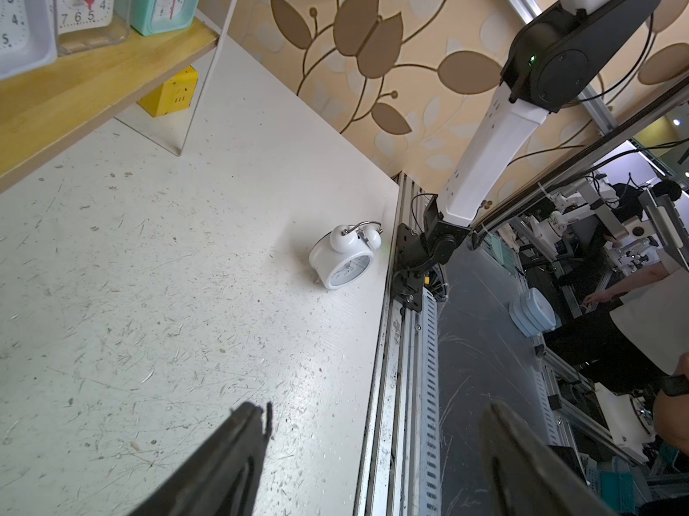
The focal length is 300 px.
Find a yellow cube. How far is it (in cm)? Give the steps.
Position in the image: (169, 98)
Edge pixels: (149, 113), (197, 81)
Size in pixels = sqrt((197 - 149)^2 + (113 - 81)^2) = 58 px
Real size ≈ 7.4 cm
Distance from the camera = focal length * real size / size in pixels = 300 * 7.4 / 58 = 38.3 cm
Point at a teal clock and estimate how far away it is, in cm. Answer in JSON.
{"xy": [163, 2], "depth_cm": 22.8}
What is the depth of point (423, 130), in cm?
75.0
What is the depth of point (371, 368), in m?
0.420
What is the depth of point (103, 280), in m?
0.274
